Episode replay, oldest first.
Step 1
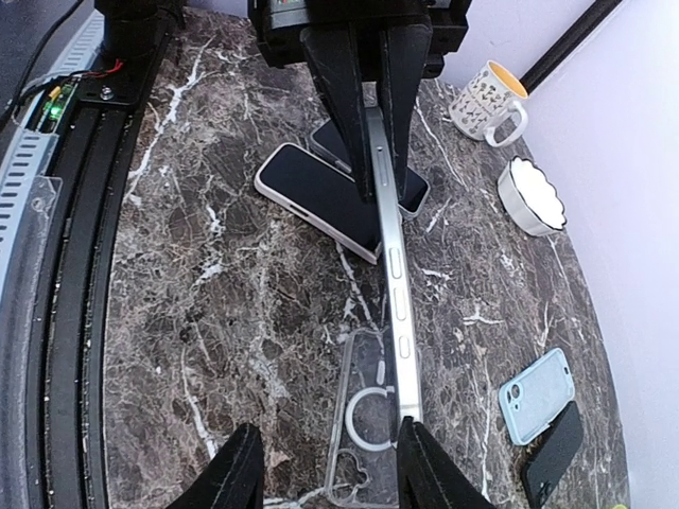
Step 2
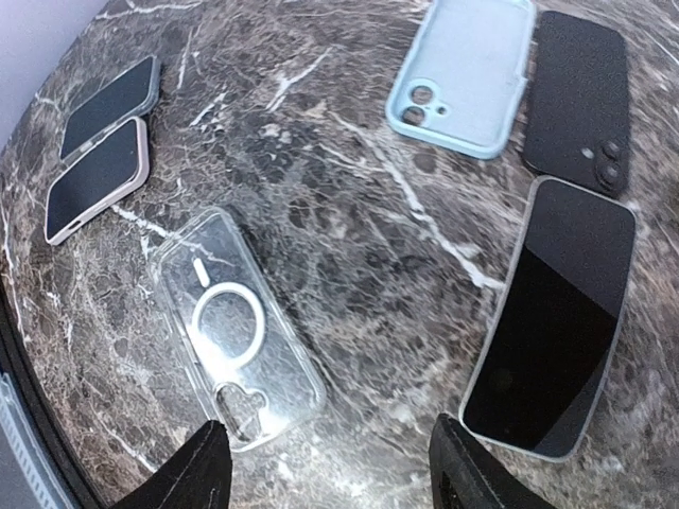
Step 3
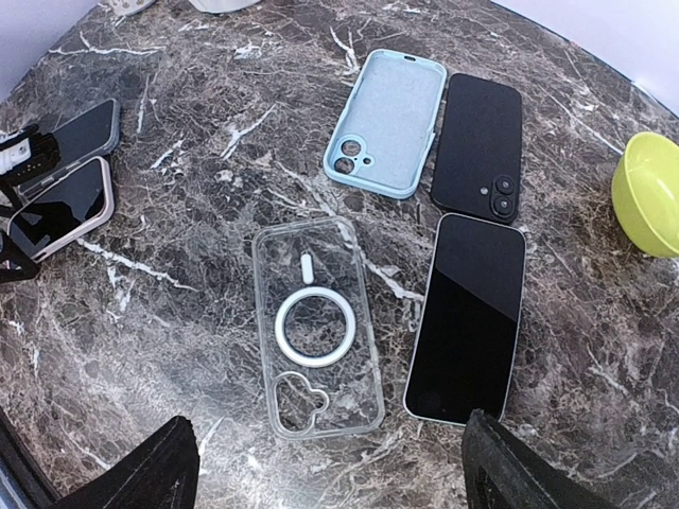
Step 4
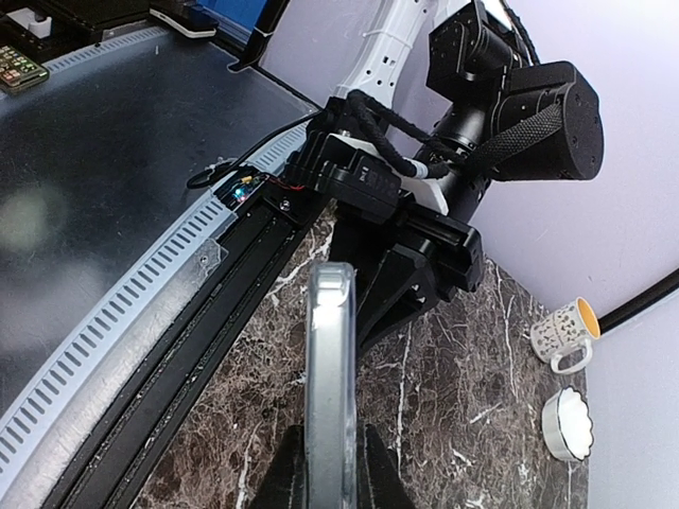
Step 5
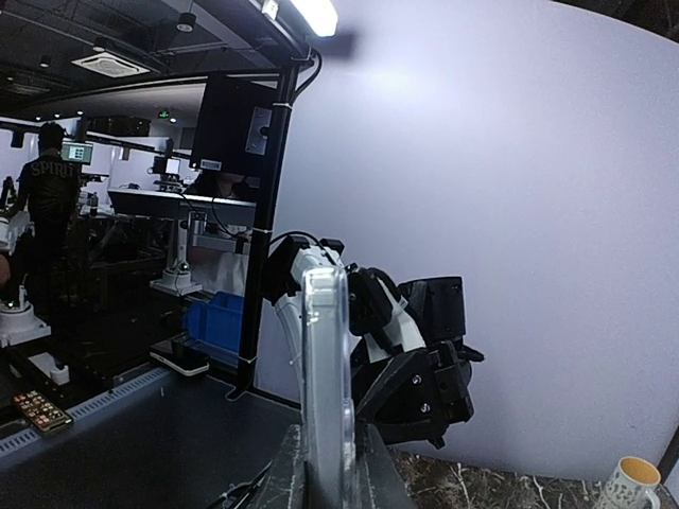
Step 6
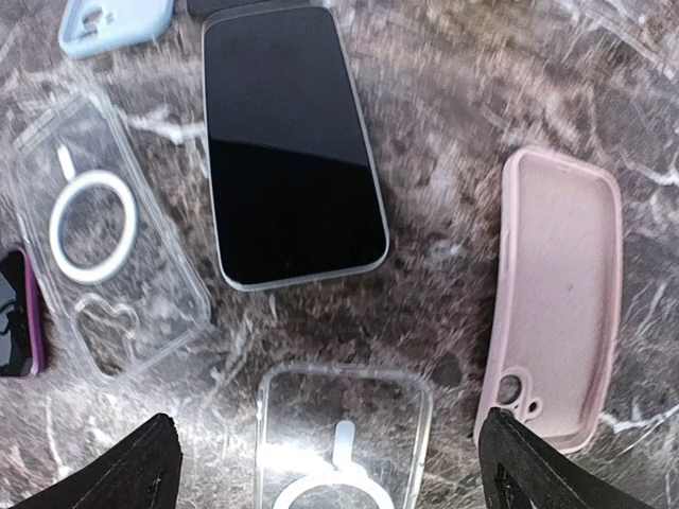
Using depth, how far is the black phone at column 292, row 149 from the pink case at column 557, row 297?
approx. 0.146 metres
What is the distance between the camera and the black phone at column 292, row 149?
approx. 0.155 metres
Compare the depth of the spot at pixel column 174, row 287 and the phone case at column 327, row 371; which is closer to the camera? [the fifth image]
the phone case at column 327, row 371
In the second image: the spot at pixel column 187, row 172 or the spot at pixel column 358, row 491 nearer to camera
the spot at pixel column 358, row 491
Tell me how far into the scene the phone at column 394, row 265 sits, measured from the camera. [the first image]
approx. 0.118 metres
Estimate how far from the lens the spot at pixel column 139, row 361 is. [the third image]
approx. 0.249 metres
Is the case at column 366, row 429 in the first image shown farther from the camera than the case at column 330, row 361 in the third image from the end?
yes
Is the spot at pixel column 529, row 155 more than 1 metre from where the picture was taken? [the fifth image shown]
no
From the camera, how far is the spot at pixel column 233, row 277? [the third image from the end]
approx. 0.381 metres
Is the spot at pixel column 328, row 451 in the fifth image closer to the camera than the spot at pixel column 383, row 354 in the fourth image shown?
yes
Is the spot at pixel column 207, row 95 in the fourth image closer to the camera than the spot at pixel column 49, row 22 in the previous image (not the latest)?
yes
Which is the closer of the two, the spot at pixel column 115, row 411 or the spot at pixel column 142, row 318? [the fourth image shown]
the spot at pixel column 115, row 411
